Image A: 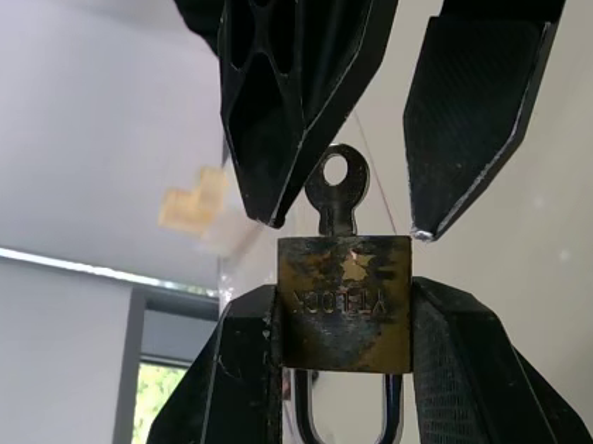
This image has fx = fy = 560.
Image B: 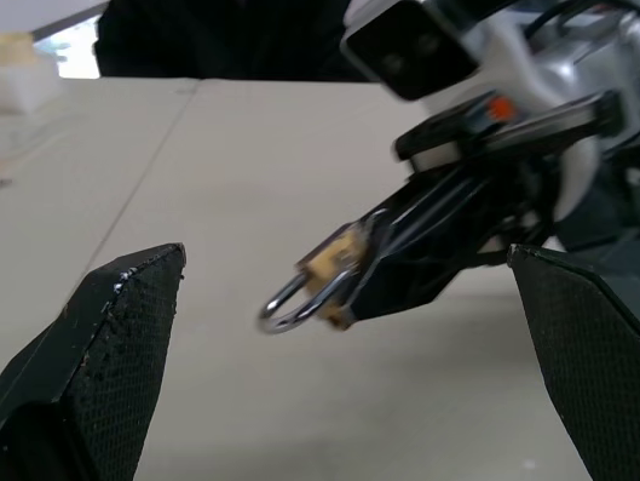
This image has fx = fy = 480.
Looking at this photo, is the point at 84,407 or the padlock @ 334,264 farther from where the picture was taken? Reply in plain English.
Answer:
I think the padlock @ 334,264.
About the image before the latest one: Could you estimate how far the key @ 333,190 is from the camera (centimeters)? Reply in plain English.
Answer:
That's 10 cm.
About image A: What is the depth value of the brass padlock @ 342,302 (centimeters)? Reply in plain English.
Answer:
Somewhere near 9 cm.
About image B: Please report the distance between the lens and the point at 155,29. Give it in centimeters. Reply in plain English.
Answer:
Depth: 88 cm.
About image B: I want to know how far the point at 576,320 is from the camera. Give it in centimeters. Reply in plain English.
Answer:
The depth is 8 cm.
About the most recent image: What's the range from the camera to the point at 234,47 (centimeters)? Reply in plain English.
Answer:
89 cm, roughly.
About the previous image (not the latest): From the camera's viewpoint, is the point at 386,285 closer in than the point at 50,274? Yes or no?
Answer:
yes
